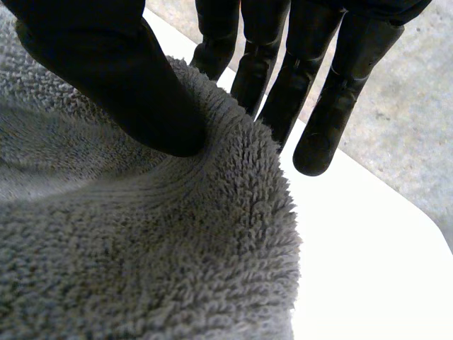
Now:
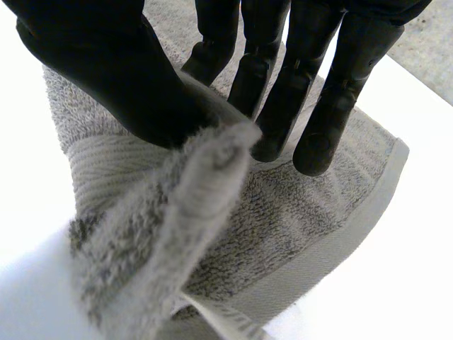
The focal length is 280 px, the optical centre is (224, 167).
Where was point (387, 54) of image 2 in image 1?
hidden
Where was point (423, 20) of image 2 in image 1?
hidden
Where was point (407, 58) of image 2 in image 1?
hidden
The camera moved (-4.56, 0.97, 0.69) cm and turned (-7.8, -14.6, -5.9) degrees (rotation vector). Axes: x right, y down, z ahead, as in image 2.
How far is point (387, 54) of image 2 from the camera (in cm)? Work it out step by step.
In image 1: hidden, so can't triangulate
Estimated depth ~ 57.4 cm
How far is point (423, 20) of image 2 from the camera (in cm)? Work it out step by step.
In image 1: hidden, so can't triangulate
Estimated depth ~ 52.0 cm
